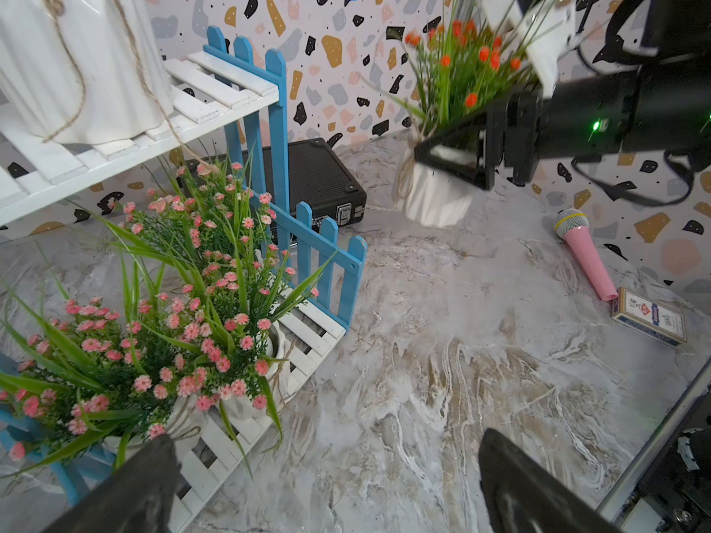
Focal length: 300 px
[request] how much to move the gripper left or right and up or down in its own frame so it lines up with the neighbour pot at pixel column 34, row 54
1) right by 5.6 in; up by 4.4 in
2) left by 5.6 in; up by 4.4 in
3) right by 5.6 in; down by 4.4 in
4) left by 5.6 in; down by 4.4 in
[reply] 2) left by 5.6 in; up by 4.4 in
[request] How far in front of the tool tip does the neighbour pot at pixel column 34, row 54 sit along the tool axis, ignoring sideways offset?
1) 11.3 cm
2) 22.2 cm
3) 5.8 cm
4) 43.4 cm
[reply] 1) 11.3 cm
